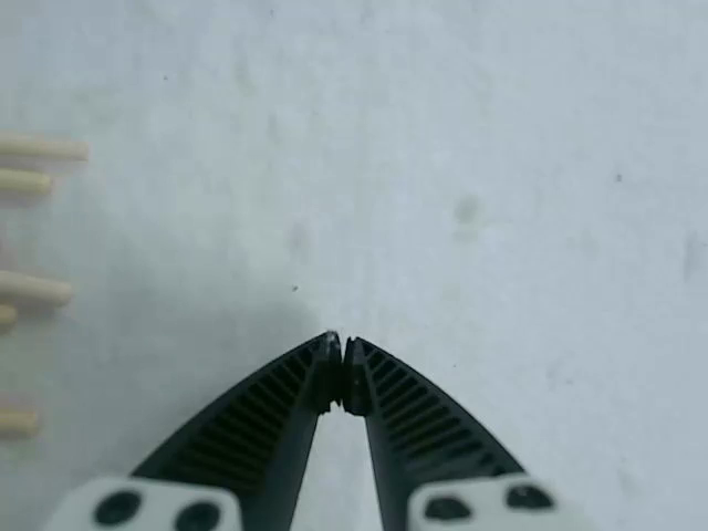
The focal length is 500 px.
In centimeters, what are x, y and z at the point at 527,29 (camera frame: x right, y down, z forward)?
(6.9, -8.8, 19.4)

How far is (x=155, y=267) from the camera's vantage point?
15.4 centimetres

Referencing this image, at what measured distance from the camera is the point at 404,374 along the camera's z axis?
112 millimetres

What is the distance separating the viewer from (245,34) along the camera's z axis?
159 mm

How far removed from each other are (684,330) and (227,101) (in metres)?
0.211

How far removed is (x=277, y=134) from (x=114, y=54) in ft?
0.170

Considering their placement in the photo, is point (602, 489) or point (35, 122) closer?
point (35, 122)

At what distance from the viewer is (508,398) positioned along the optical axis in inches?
7.59

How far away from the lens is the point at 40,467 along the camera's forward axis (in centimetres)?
14.4

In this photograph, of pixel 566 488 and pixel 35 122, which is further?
pixel 566 488

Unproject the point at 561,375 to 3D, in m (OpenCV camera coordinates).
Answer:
(0.085, 0.047, 0.200)

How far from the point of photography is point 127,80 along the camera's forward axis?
14.9 cm

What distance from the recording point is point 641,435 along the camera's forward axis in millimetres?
213

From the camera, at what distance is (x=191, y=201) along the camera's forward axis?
15.6 cm

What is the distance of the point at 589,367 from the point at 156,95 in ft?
0.619

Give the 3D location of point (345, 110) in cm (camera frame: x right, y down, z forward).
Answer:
(-0.1, -5.0, 17.1)

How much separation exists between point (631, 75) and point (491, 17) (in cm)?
7.1

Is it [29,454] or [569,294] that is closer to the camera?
[29,454]

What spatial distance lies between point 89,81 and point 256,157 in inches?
2.04

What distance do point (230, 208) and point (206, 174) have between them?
13mm

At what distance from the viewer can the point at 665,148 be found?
0.218 m
